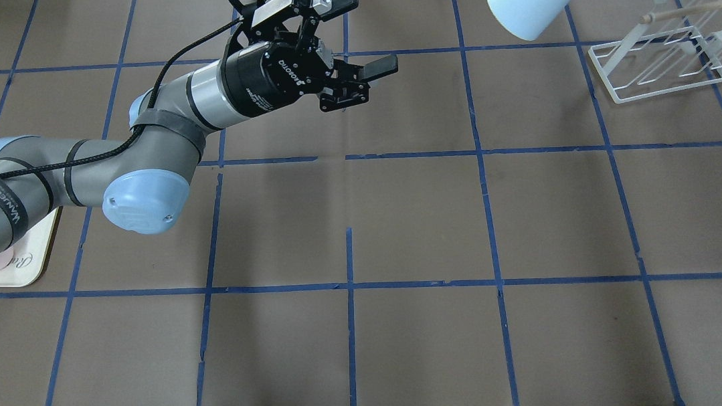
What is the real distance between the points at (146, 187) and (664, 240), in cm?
82.0
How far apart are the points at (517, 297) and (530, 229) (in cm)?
12.0
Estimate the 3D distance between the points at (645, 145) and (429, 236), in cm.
44.3
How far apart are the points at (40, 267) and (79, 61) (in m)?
0.452
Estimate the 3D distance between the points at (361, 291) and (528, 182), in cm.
35.9
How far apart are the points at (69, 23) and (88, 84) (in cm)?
18.6
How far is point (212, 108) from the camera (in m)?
0.517
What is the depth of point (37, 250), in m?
0.837
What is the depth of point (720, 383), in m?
0.698
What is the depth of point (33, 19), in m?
1.081
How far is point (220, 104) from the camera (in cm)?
51.1
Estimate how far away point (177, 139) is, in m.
0.512
